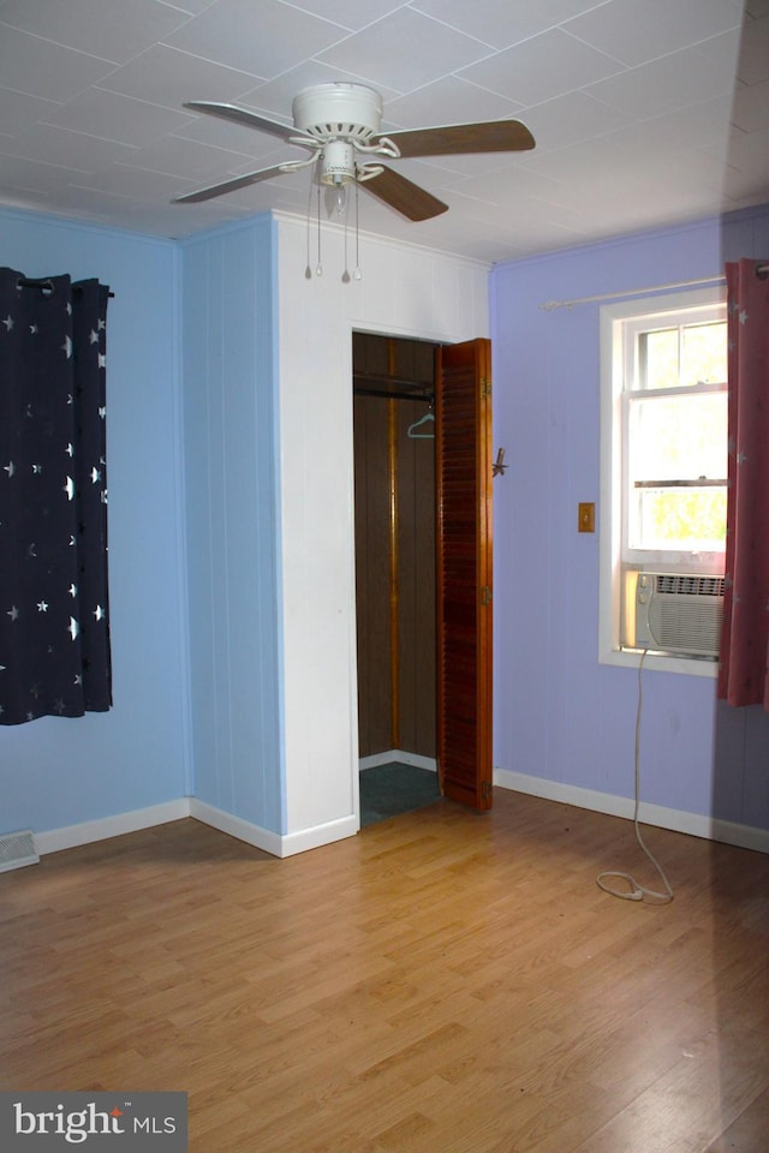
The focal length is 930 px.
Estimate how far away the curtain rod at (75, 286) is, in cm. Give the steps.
Edges: (19, 280), (114, 291)
Physical size ≈ 34.7 cm
Apparent size = √((114 − 19)² + (291 − 280)²) = 96 px
Depth = focal length × physical size ÷ apparent size = 930 × 34.7 ÷ 96 = 336.2 cm
